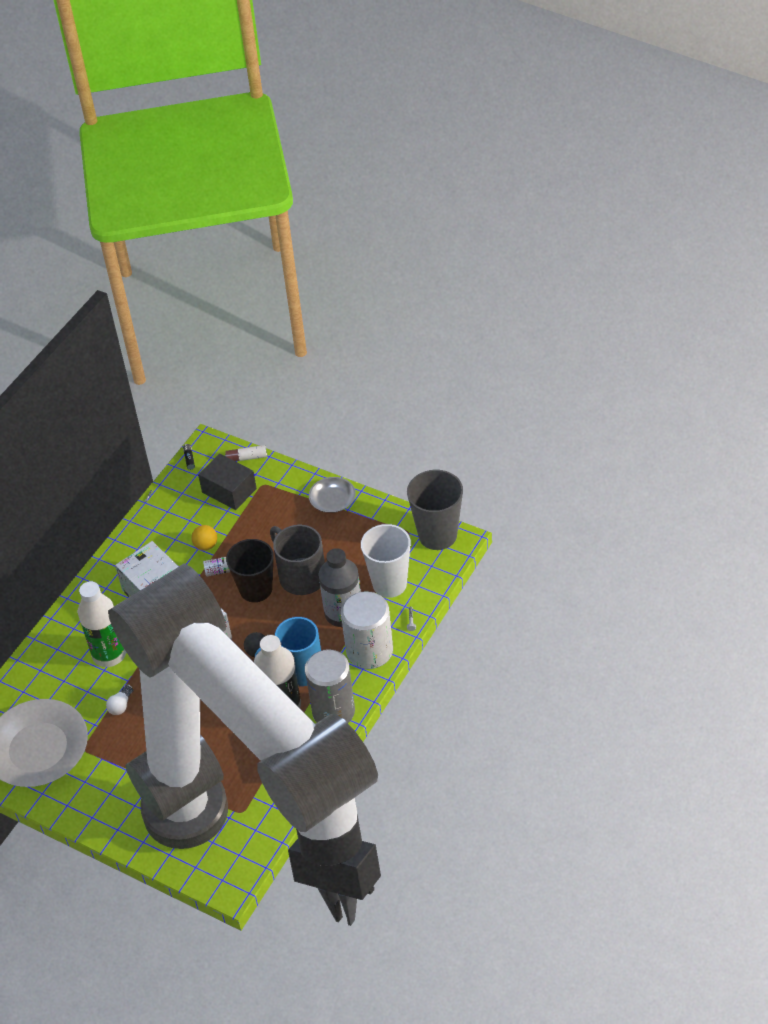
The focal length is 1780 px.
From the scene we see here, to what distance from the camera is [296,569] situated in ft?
9.331

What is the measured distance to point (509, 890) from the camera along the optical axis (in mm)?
3229

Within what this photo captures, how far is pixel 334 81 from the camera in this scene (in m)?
4.842

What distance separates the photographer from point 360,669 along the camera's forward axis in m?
2.792

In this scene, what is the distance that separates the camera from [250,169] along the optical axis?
389.0 centimetres

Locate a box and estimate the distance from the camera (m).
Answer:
[227, 481], 3.002 m

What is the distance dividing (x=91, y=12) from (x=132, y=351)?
74.5 centimetres

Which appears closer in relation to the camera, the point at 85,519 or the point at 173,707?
the point at 173,707

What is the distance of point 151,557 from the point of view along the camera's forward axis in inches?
113.30

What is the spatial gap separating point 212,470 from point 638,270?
1627 mm

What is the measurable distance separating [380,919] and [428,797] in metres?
0.266

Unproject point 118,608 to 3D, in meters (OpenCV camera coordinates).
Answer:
(-0.312, 0.113, 2.091)

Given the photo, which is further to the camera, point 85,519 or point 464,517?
point 464,517

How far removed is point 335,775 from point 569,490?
1.896 metres

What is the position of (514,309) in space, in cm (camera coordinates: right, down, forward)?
(30.9, -47.9, 421.5)

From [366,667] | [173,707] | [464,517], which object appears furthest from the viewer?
[464,517]

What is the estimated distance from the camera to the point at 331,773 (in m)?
2.028

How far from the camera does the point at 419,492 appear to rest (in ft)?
9.574

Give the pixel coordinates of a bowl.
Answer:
(332,494)
